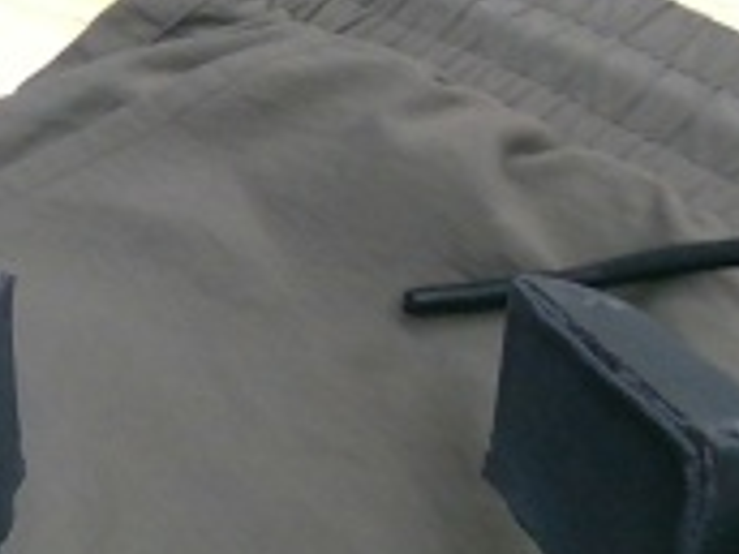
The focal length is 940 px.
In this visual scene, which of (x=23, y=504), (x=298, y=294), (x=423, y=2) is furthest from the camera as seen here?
(x=423, y=2)

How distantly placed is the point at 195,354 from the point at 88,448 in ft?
0.094

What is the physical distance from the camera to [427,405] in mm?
184

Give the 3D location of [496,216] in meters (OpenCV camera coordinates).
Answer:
(0.025, -0.013, 0.206)

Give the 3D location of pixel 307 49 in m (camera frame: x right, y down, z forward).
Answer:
(-0.016, -0.055, 0.229)

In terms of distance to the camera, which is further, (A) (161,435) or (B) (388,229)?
(B) (388,229)

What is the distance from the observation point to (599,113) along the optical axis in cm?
22.0

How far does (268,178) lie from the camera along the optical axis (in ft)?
0.690

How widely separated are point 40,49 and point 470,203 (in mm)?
115

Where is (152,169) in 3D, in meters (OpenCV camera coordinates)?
(-0.050, -0.025, 0.210)

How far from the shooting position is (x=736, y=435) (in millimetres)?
75

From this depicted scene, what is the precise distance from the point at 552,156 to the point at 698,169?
2.8 cm

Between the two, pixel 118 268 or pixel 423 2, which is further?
pixel 423 2

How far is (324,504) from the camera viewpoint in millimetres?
172

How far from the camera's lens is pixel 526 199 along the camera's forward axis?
0.208 meters

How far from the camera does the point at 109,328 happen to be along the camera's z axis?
18.9 cm

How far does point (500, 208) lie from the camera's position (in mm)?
207

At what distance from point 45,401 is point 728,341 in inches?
5.09

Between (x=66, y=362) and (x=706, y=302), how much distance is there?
0.124 metres

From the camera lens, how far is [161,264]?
197mm

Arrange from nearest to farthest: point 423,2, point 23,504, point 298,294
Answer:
1. point 23,504
2. point 298,294
3. point 423,2

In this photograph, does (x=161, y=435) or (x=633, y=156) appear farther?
(x=633, y=156)

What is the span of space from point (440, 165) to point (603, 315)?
12.0 cm
